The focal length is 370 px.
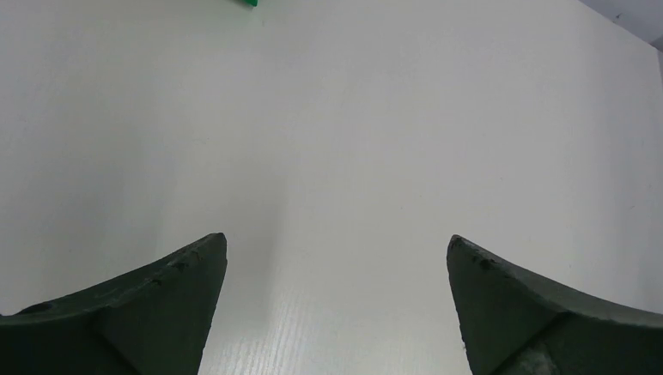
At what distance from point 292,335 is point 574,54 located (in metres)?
0.551

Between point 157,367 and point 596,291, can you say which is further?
point 596,291

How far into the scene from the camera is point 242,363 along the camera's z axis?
0.874 ft

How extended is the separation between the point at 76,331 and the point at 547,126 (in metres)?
0.522

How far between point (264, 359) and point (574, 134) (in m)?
0.470

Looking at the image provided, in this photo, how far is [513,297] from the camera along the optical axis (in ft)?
0.297

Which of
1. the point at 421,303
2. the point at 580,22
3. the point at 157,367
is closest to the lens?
the point at 157,367

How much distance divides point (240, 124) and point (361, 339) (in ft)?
0.679

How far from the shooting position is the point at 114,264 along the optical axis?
255 mm

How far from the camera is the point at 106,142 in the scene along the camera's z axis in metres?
0.275

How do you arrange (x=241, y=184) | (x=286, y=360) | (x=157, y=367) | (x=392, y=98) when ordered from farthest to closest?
(x=392, y=98), (x=241, y=184), (x=286, y=360), (x=157, y=367)

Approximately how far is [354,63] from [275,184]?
15.6 cm

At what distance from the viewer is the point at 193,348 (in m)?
0.118

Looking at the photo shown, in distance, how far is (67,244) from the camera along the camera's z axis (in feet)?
0.816

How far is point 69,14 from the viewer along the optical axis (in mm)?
291

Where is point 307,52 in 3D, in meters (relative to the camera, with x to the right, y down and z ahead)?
(-0.024, -0.131, 0.361)

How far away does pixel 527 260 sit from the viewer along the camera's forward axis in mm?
391

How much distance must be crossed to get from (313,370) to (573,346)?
0.250 m

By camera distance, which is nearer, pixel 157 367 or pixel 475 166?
pixel 157 367

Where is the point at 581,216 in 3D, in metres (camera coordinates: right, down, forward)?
(0.307, 0.036, 0.442)

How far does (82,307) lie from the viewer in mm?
76

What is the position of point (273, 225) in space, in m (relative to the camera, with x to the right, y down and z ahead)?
(-0.047, 0.031, 0.303)

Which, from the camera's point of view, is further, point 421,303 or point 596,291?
point 596,291
